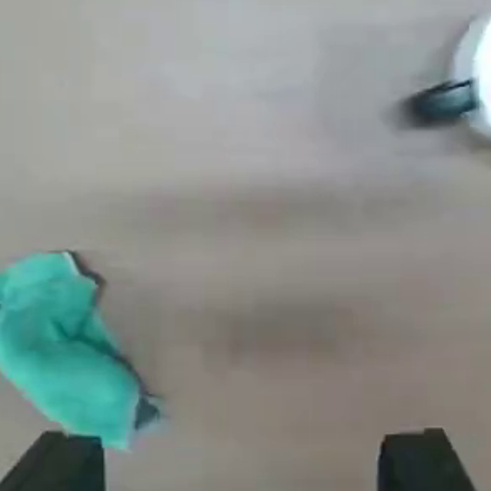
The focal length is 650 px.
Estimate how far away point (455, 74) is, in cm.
39.8
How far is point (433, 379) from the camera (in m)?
0.45
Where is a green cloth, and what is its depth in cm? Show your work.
Pixel: (32, 316)
Opposite edges: (22, 389), (96, 305)
Size in pixels = sqrt((96 - 22)^2 + (389 - 305)^2) = 112 px
Actual size ≈ 7.0 cm
Depth = focal length * actual size / size in pixels = 650 * 7.0 / 112 = 40.6 cm
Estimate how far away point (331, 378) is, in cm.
44.9
